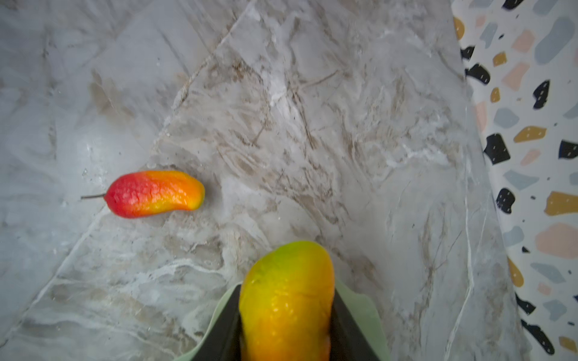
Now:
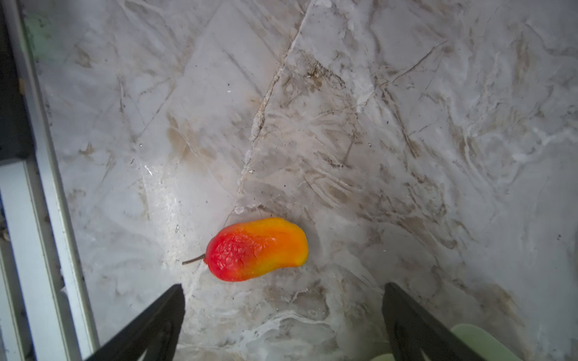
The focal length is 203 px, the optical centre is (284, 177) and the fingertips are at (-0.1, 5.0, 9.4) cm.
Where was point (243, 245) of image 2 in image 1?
[142, 185]
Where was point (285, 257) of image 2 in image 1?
[180, 200]
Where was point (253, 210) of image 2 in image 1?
[165, 167]
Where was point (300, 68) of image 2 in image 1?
[227, 61]
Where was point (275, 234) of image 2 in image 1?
[174, 181]
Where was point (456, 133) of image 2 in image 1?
[346, 137]
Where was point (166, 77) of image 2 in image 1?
[97, 39]
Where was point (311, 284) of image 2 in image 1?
[210, 238]
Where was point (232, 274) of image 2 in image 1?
[127, 207]
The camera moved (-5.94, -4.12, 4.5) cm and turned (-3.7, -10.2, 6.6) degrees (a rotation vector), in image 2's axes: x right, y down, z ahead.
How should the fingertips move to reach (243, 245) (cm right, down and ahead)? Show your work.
Same point in image 1: (142, 185)
Lens distortion: small
Without the rotation = (142, 185) rotated by (3.7, 10.2, -6.6) degrees = (191, 184)
Shift in y = 184 − 245 = -61 px
Pixels from centre = 184 − 177 = 7 px
Depth = (focal length × move down − pixels from centre × move ahead) / shift = (203 × (-4.12) − 7 × 4.5) / (-61) = (-836.36 − 31.5) / (-61) = -867.86 / (-61) = 14.2 cm
Right of the camera ≈ -2.8 cm
Down from the camera ≈ 4.4 cm
From the fingertips = (right, down, depth) − fingertips = (-2.8, 4.4, 14.2) − (-0.1, 5.0, 9.4) = (-2.7, -0.6, 4.8) cm
Would the fingertips close on that exact spot? no
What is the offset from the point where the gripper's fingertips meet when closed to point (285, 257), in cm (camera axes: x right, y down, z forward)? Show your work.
Same point in image 1: (180, 200)
Lens distortion: small
Without the rotation = (180, 200) rotated by (3.7, 10.2, -6.6) degrees = (225, 195)
Shift in y = 195 − 257 = -62 px
Pixels from centre = 195 − 177 = 18 px
Depth = (focal length × move down − pixels from centre × move ahead) / shift = (203 × (-4.12) − 18 × 4.5) / (-62) = (-836.36 − 81) / (-62) = -917.36 / (-62) = 14.8 cm
Right of the camera ≈ 0.1 cm
Down from the camera ≈ 5.5 cm
From the fingertips = (right, down, depth) − fingertips = (0.1, 5.5, 14.8) − (-0.1, 5.0, 9.4) = (0.2, 0.5, 5.4) cm
Would the fingertips close on that exact spot? no
